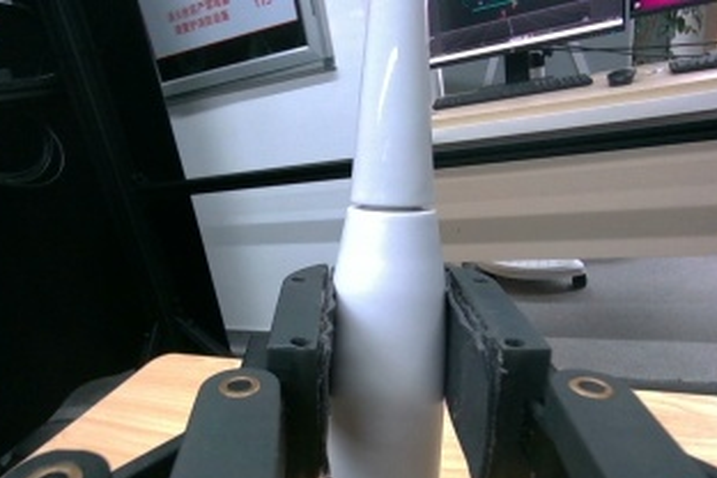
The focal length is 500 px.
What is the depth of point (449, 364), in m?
0.098
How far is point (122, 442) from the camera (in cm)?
49.5
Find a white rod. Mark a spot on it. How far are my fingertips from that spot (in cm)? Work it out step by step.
Where the fingertips would meet: pixel (380, 304), depth ≈ 11.2 cm
White rod: pixel (387, 371), depth ≈ 9.4 cm
Forward = object depth − fingertip depth = 9.4 − 11.2 = -1.8 cm
Right of the fingertips ≈ 0.0 cm
Down from the fingertips ≈ 1.1 cm
Straight-line distance = √(forward² + right² + down²) = √((-1.8)² + 0.0² + 1.1²) = 2.1 cm
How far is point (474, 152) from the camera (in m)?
1.064
